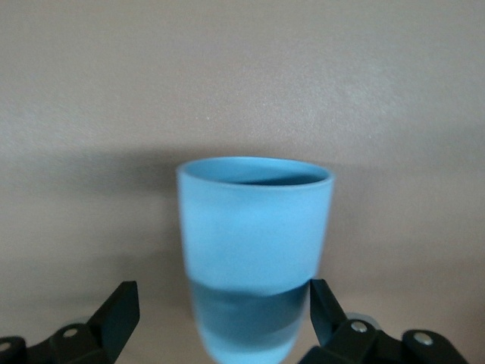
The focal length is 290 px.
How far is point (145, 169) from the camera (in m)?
0.187
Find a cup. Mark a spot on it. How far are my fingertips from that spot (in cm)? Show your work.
Where the fingertips would meet: at (225, 290), depth ≈ 16.4 cm
Cup: at (254, 251), depth ≈ 12.6 cm
Forward = object depth - fingertip depth = 12.6 - 16.4 = -3.8 cm
Right of the fingertips ≈ 1.5 cm
Down from the fingertips ≈ -3.0 cm
Straight-line distance = √(forward² + right² + down²) = √((-3.8)² + 1.5² + (-3.0)²) = 5.1 cm
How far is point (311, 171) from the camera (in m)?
0.170
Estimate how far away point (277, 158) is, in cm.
18.4
